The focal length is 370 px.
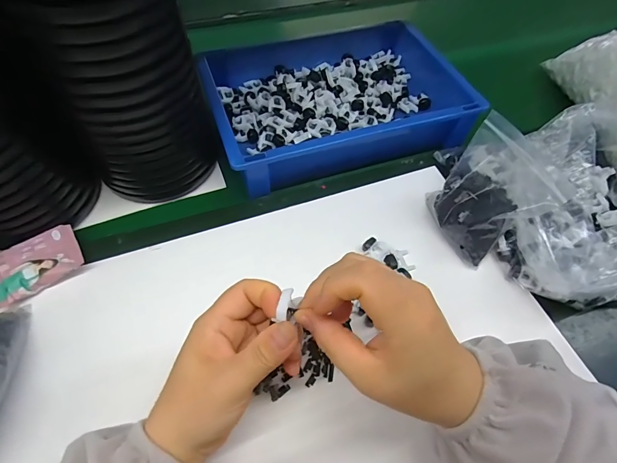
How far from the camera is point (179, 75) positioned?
32.7 centimetres

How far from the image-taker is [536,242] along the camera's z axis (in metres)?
0.343

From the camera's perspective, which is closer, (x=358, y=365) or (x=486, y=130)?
(x=358, y=365)

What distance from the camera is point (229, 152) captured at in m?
0.376

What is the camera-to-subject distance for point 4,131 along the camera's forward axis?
303 millimetres

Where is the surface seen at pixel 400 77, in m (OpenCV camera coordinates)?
(0.132, -0.222, 0.532)

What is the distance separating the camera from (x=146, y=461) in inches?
8.27

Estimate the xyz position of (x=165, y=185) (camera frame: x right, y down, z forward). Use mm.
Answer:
(-162, -52, 417)

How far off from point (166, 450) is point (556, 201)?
34.4cm

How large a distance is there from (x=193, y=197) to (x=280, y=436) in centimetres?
26.8

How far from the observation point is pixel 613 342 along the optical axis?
0.340 m

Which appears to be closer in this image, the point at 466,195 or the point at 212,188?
the point at 466,195

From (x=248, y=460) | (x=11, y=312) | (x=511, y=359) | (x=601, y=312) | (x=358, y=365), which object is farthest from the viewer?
(x=601, y=312)

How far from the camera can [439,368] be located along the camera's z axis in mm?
194

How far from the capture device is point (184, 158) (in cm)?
41.2

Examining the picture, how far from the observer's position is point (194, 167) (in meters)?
0.424

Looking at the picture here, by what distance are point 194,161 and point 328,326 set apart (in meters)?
0.281

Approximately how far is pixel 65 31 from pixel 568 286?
443mm

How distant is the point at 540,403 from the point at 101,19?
1.241 feet

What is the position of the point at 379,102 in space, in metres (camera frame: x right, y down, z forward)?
(0.095, -0.175, 0.497)

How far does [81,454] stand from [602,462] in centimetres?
30.2

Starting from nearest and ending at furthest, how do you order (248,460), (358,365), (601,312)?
(358,365) < (248,460) < (601,312)
